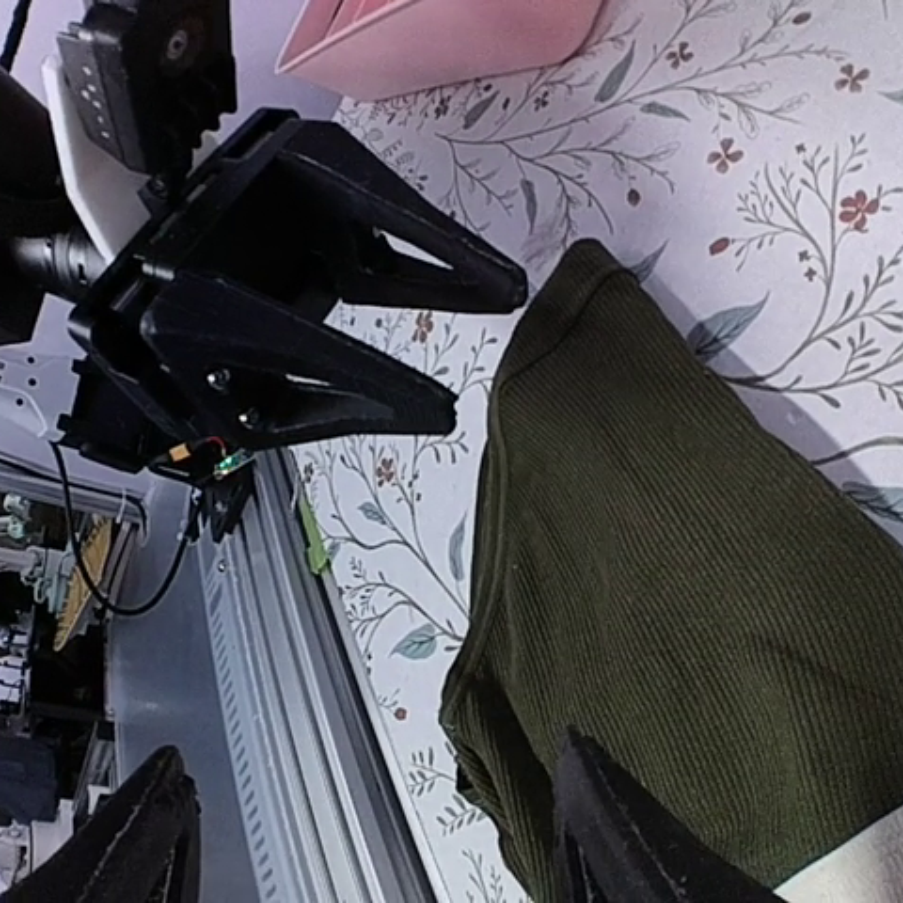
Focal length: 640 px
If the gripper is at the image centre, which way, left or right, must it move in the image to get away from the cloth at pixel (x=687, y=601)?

left

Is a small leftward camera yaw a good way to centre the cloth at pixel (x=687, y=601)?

no

